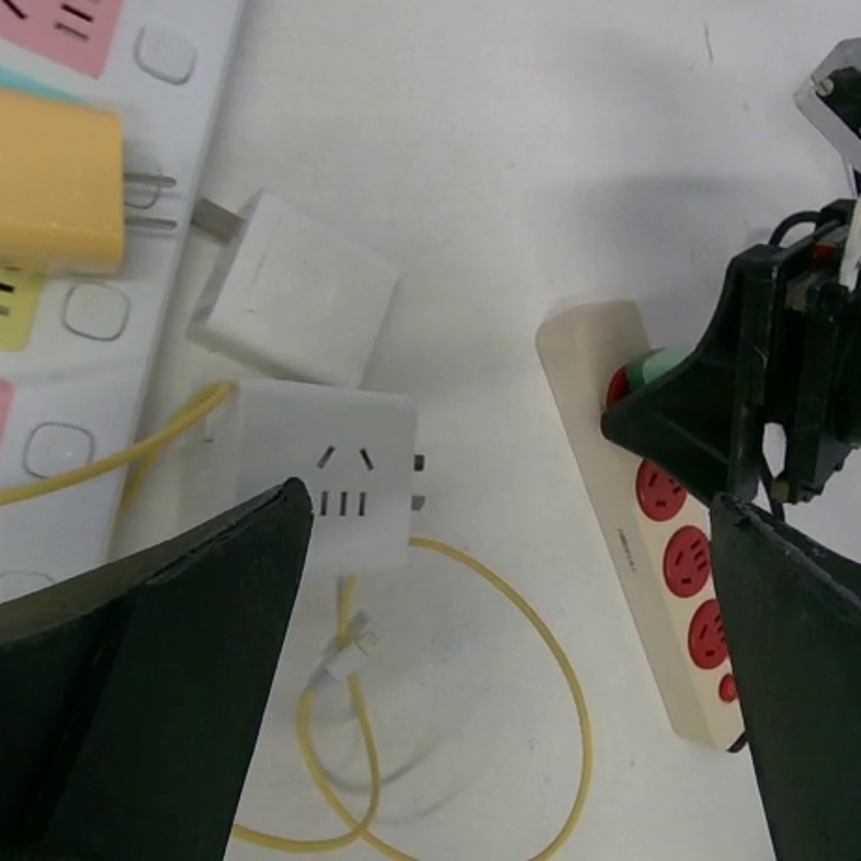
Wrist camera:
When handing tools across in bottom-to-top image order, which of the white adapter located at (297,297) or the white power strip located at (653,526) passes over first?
the white power strip
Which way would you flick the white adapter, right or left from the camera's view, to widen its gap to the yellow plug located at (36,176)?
right
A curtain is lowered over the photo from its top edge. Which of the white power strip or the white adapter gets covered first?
the white adapter
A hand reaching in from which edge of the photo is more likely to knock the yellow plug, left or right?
left
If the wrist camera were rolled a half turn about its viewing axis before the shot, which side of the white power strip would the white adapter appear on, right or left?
right
